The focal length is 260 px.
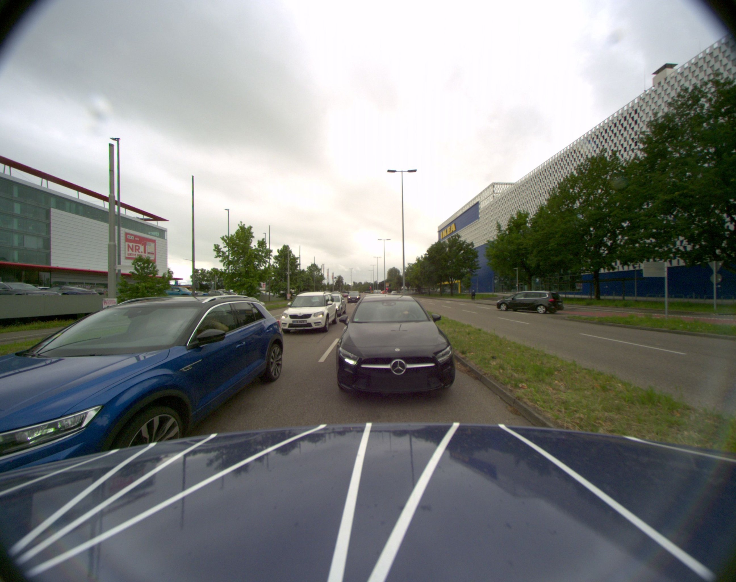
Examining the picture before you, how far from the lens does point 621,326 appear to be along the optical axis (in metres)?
11.5

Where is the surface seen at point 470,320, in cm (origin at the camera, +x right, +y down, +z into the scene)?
(561, 145, 1430)

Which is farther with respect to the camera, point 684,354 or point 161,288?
point 161,288

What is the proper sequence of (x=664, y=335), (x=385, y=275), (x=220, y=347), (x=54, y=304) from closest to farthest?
1. (x=220, y=347)
2. (x=664, y=335)
3. (x=54, y=304)
4. (x=385, y=275)

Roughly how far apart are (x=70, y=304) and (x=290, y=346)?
19557 millimetres

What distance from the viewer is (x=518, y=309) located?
19687mm

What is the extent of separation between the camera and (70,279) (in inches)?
2504

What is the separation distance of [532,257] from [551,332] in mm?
30058

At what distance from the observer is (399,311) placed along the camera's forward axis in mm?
5105

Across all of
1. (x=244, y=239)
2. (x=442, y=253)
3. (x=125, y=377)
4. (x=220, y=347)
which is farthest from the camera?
(x=442, y=253)

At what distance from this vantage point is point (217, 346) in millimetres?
3197

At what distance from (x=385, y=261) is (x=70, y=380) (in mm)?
51549

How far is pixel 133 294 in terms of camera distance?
17.4 m

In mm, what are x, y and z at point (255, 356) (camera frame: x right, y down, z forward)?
(-1715, 943, 3876)

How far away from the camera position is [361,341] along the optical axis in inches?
161

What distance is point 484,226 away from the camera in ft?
262

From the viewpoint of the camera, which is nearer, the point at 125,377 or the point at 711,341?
the point at 125,377

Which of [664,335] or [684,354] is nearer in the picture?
[684,354]

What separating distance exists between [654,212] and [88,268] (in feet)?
350

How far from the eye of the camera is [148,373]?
87.7 inches

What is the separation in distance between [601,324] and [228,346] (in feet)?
51.6

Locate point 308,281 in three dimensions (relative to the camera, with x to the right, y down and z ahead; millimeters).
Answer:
(-14399, -2970, 60967)

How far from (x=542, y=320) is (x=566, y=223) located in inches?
788
